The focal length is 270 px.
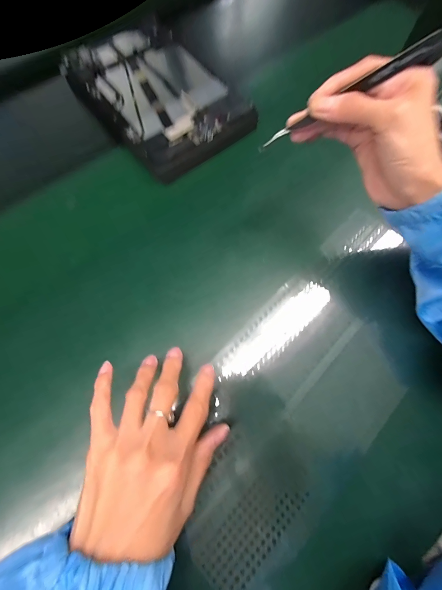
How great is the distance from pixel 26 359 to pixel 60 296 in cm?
10.7

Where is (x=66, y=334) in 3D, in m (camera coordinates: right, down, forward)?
(-0.267, 0.068, 0.475)

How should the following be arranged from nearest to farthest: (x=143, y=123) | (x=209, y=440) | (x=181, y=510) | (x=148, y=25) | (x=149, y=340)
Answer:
(x=181, y=510) < (x=209, y=440) < (x=143, y=123) < (x=148, y=25) < (x=149, y=340)

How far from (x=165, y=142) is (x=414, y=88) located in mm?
244

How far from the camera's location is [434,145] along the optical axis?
0.620ft

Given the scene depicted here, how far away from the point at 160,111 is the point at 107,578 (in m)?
0.416

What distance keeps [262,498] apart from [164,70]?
53.2cm

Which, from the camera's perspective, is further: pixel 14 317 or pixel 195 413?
pixel 14 317

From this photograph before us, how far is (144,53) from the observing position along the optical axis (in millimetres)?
375

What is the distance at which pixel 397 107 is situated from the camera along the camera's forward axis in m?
0.176

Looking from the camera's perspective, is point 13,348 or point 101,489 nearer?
point 101,489

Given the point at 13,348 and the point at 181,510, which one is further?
the point at 13,348

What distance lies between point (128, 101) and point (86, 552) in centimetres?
43.0

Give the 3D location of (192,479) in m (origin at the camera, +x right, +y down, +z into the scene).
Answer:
(-0.018, 0.117, 0.174)

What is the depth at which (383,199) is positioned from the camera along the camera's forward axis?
0.699ft

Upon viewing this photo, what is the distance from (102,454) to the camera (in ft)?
0.536

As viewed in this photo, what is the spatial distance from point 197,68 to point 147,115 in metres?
0.107

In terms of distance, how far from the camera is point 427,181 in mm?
188

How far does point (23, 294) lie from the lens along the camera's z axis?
409 mm

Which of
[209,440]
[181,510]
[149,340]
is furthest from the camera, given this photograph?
[149,340]

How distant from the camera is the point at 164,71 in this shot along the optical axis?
36.6 cm

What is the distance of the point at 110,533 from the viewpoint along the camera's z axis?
5.72 inches

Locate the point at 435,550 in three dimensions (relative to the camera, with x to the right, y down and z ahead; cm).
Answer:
(16.2, 19.2, 20.6)
